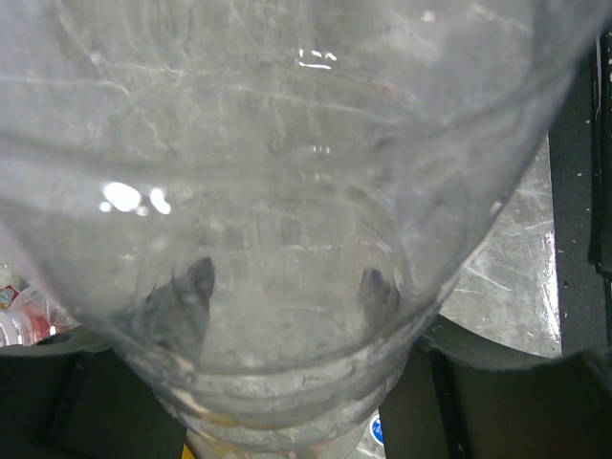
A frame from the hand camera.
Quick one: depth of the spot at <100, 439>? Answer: Approx. 7.1 centimeters
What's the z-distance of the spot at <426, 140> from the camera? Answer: Approx. 28.4 centimeters
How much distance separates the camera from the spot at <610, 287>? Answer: Approx. 25.5 centimeters
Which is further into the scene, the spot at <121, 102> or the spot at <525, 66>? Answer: The spot at <121, 102>
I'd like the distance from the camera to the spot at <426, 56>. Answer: Approx. 28.7 centimeters
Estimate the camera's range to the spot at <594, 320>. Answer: Approx. 26.0 centimeters
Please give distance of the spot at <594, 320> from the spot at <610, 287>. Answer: Approx. 2.6 centimeters
